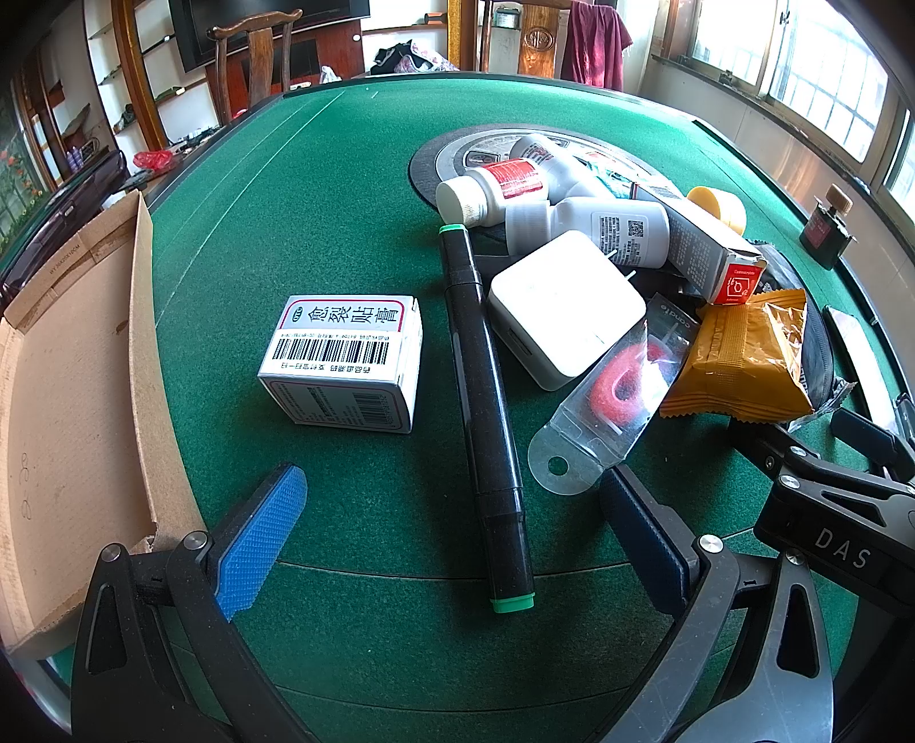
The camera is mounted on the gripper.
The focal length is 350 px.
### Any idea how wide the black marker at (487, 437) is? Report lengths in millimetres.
I'd estimate 13 mm.

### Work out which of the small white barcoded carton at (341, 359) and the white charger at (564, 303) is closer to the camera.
The small white barcoded carton is closer to the camera.

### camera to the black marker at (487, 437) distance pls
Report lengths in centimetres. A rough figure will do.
10 cm or so.

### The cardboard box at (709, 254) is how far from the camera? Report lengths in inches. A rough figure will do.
It's 4 in away.

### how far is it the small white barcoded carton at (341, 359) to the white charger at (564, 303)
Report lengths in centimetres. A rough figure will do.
It comes to 8 cm.

